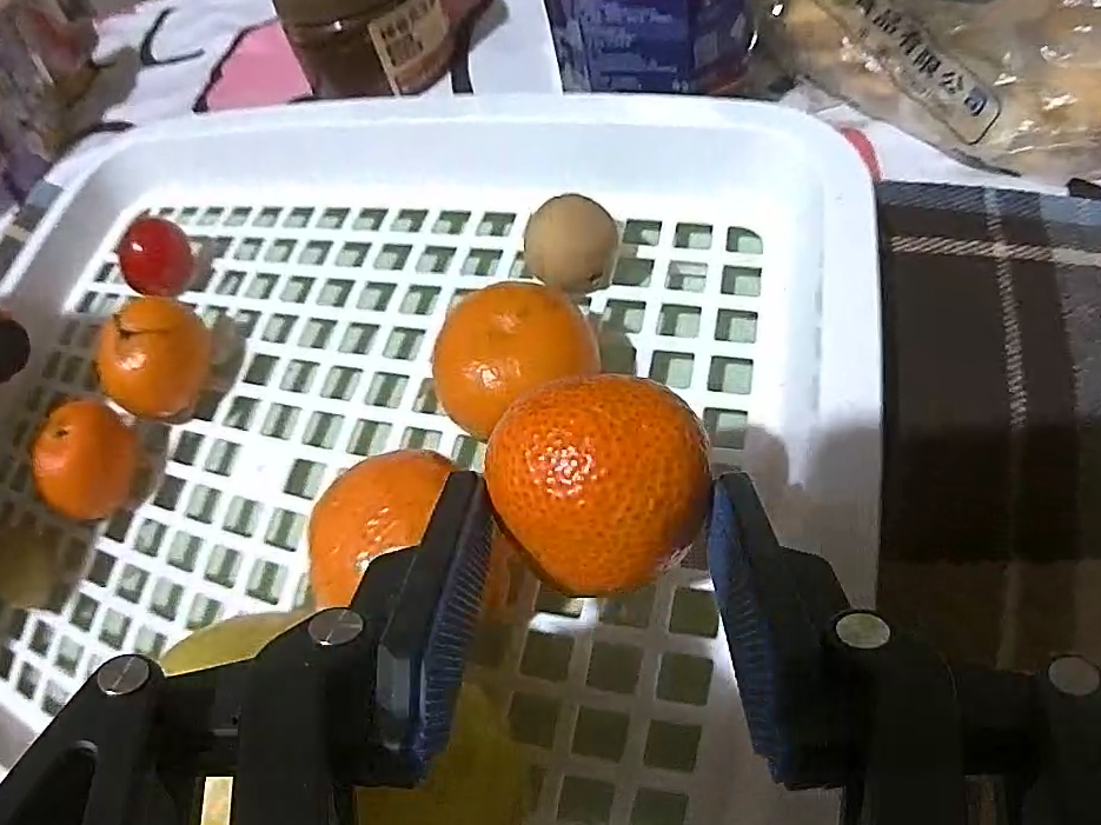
the mandarin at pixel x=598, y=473 is the destination; in depth from the camera, the small brown kiwi-like fruit at pixel x=572, y=239 goes closer
the on-screen vertical direction for getting the small brown kiwi-like fruit at pixel x=572, y=239 to the mandarin is down
